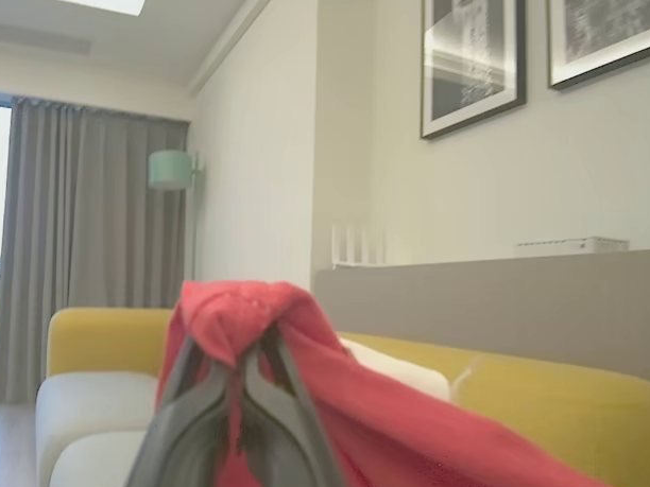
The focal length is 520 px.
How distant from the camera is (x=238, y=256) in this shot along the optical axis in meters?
2.73

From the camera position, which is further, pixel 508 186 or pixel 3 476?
pixel 3 476

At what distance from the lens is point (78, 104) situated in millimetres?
3378

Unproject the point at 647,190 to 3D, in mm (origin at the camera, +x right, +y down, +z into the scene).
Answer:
(713, -116, 1300)

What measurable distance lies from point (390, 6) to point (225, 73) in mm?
1261

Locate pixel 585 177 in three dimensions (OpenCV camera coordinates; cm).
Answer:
(64.2, -16.1, 143.4)

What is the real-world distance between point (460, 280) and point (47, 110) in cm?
314.0

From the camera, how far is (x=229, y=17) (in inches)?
116.44

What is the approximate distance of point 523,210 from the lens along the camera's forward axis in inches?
62.52

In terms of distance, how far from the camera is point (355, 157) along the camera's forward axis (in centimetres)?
218.9

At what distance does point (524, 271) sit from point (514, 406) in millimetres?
451

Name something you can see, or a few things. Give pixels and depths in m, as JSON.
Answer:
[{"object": "yellow sofa", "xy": [592, 414], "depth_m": 0.774}]

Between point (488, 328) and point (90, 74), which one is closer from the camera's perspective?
point (488, 328)

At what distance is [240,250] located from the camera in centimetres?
271.0

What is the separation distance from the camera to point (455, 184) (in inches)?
71.82

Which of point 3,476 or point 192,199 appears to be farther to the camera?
point 192,199

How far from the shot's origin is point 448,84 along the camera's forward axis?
1848 millimetres

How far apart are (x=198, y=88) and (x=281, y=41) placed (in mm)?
1397
